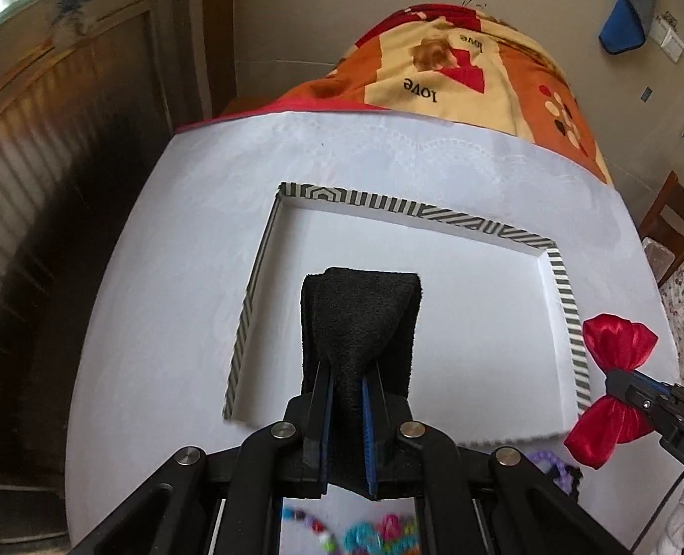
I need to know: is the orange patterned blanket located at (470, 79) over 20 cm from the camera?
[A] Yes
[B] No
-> A
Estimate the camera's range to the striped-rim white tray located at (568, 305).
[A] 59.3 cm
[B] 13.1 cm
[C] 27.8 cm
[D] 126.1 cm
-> C
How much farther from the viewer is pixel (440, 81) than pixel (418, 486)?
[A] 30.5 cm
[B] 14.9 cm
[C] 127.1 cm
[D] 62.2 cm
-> A
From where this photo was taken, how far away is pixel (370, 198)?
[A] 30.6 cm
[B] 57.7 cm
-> A
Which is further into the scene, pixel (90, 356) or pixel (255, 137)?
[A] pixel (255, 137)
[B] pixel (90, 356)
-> A
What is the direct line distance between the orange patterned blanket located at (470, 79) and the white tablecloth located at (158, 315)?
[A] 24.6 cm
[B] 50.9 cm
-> B
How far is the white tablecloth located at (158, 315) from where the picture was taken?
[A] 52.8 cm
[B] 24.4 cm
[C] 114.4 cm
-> B
